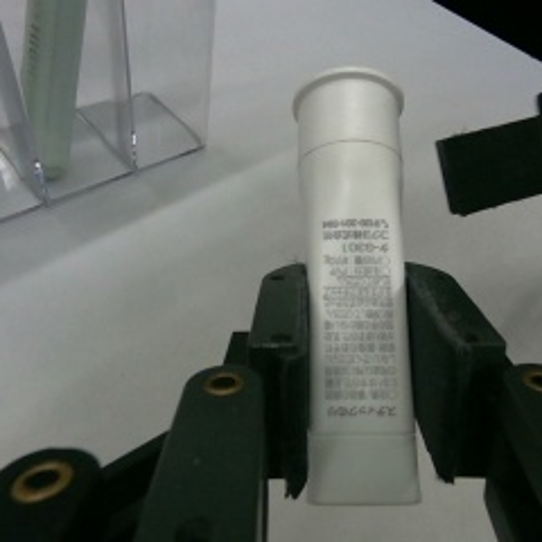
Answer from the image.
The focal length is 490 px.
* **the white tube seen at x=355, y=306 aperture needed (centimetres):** 1.7
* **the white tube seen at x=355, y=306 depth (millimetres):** 84
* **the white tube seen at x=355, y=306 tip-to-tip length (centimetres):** 8.0
